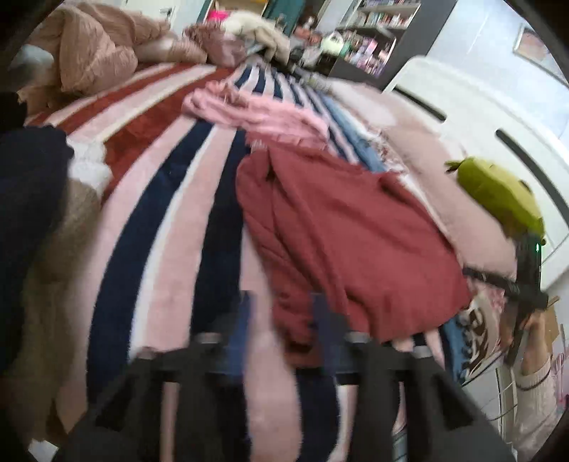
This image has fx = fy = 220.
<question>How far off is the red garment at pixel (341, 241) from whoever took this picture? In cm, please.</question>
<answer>19.0 cm</answer>
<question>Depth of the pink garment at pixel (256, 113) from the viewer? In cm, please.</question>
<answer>34.6 cm</answer>
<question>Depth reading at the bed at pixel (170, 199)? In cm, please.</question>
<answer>18.2 cm</answer>
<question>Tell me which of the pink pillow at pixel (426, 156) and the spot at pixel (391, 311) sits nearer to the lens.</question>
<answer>The spot at pixel (391, 311)</answer>
